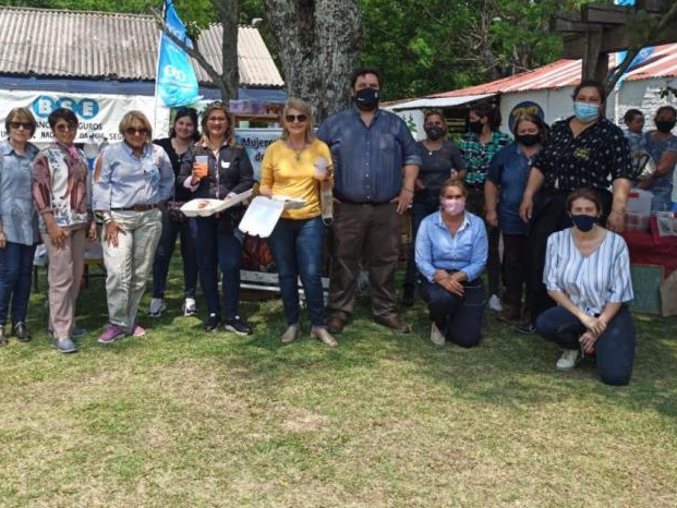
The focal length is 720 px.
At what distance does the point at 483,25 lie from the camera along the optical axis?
20520 millimetres

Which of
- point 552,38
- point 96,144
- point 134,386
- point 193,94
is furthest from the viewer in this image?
point 552,38

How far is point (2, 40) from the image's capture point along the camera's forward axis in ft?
71.4

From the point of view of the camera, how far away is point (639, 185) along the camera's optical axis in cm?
781

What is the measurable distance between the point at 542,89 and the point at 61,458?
579 inches

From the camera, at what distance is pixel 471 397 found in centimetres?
439

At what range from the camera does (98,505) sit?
3047 mm

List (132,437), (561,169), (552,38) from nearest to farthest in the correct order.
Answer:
(132,437)
(561,169)
(552,38)

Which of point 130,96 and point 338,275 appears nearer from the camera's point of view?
point 338,275

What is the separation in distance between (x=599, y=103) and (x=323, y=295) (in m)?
2.45

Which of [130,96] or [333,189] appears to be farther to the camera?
[130,96]

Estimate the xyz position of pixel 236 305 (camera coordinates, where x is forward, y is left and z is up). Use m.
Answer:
(5.66, 0.81, -0.40)

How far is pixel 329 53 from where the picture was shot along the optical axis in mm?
6292

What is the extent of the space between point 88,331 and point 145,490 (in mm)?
2693

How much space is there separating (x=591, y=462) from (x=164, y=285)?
12.6 feet

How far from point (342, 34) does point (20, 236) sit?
3.20 m

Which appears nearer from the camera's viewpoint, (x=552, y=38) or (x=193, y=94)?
(x=193, y=94)

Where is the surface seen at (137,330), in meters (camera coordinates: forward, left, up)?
(5.52, 1.55, -0.59)

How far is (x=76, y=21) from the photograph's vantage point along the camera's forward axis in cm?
2387

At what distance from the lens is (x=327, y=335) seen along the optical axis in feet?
17.5

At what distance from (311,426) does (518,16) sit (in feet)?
59.9

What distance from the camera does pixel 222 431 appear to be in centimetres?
382

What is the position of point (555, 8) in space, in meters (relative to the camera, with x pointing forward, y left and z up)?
(18.63, -5.61, 6.38)
